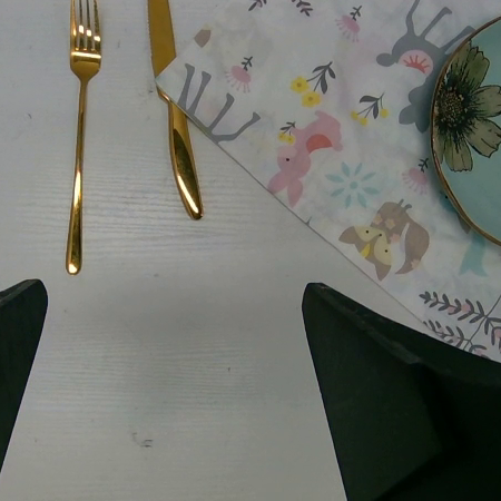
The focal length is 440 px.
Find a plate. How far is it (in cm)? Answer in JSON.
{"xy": [492, 89], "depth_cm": 34.7}
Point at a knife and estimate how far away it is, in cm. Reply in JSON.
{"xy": [158, 8], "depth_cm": 34.0}
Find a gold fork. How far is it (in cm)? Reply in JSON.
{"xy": [85, 55], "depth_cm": 33.6}
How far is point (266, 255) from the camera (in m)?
0.342
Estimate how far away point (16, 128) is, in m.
0.335
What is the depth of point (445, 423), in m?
0.067
